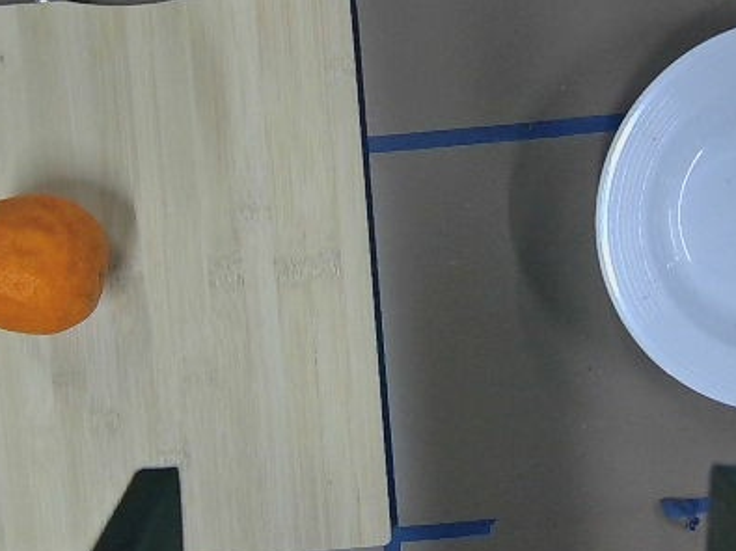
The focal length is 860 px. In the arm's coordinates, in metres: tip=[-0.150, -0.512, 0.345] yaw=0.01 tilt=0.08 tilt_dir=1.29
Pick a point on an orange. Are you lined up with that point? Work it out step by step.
Orange: at (32, 265)
Spot straight below the gripper: (382, 256)
Gap right in the picture ≈ -0.176 m
Gap up in the picture ≈ 0.009 m
Picture right, in the arm's axes = (cos(yaw), sin(yaw)) = (cos(0.01), sin(0.01)) = (1.000, 0.010)
Picture up, in the arm's axes = (-sin(yaw), cos(yaw)) = (-0.010, 1.000)
Move = gap right × picture right + gap up × picture up = -0.176 × (1.000, 0.010) + 0.009 × (-0.010, 1.000) = (-0.176, 0.007) m
Goal = tip + move = (-0.150, -0.512) + (-0.176, 0.007) = (-0.326, -0.505) m
Length of the move = √((-0.176)² + 0.007²) = 0.176 m
Lined up (within 0.02 m)? 0.176 ≥ 0.02, so no
